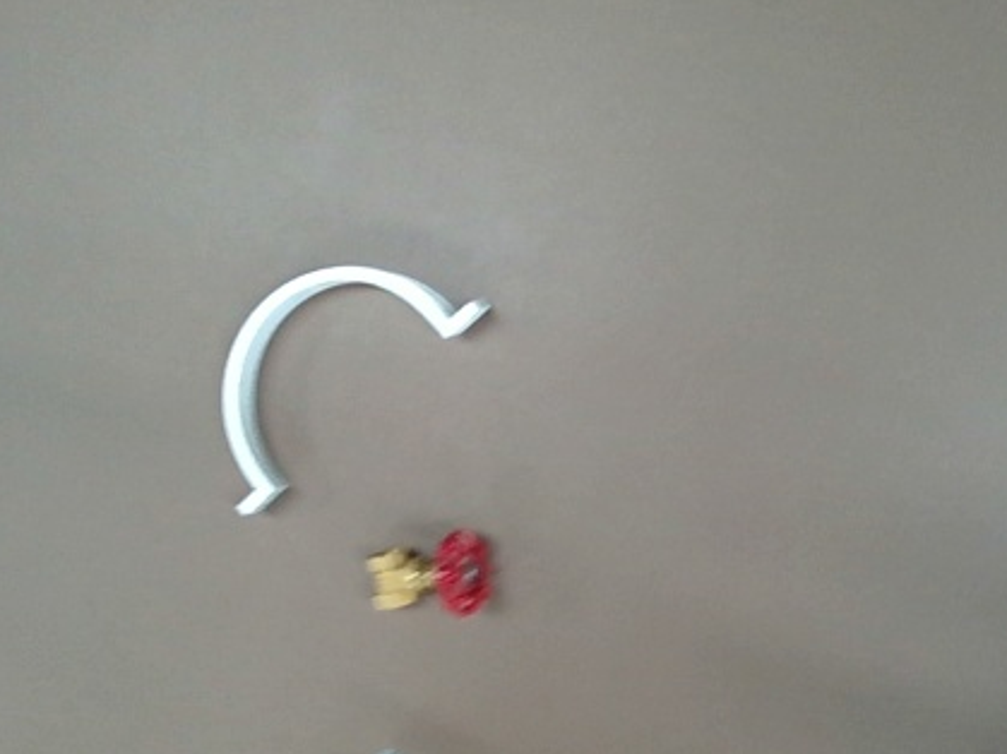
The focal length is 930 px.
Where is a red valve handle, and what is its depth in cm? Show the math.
Position in the image: (460, 567)
Endpoints: (463, 531), (463, 615)
Apparent size = 615 - 531 = 84 px
Physical size ≈ 5.1 cm
Distance from the camera = focal length × physical size / apparent size = 930 × 5.1 / 84 = 56.5 cm
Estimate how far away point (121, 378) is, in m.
0.61
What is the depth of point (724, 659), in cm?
57.8
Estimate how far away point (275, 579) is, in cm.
61.6
